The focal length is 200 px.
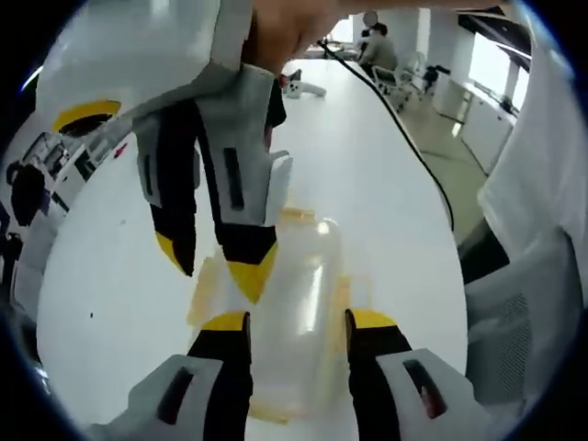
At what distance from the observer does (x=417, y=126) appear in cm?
209.9

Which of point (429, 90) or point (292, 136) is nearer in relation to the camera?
point (292, 136)

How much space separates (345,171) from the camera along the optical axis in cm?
31.4

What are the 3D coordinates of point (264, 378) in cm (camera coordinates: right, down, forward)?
(-3.6, 16.0, 15.0)

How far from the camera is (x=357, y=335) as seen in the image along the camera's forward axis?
0.072 m

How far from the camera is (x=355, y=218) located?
25.9 cm

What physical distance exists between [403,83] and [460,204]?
9.414 ft

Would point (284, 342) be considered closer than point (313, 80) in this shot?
Yes

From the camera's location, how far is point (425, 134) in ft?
6.479

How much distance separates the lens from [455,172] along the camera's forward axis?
1.562m

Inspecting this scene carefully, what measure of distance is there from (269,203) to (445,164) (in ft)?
7.577

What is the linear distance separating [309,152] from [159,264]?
0.319 meters

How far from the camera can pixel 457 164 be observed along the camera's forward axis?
163.4 centimetres

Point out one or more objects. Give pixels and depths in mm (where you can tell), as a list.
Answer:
- white bench (385, 193): 282 mm
- clear container (292, 321)

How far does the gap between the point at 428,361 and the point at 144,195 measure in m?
0.167

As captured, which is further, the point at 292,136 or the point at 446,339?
the point at 292,136

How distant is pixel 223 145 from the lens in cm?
6.8

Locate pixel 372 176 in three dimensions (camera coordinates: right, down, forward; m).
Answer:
(0.123, -0.075, 0.305)
